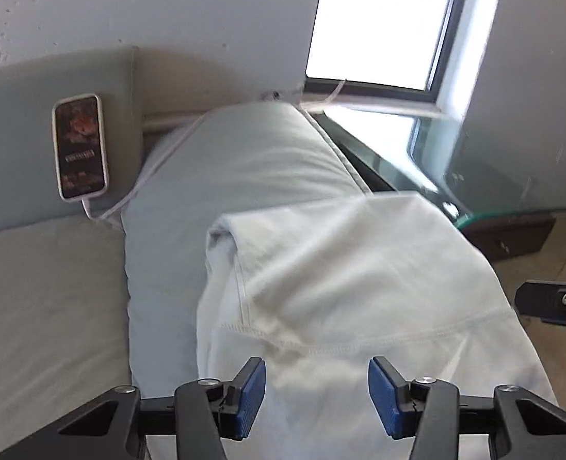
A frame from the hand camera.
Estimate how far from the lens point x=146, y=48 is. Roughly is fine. 63 cm
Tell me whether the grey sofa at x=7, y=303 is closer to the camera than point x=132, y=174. Yep
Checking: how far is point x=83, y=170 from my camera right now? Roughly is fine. 52 cm
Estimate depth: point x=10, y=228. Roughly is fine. 50 cm
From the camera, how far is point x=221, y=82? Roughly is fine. 72 cm
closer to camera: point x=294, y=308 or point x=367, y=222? Point x=294, y=308
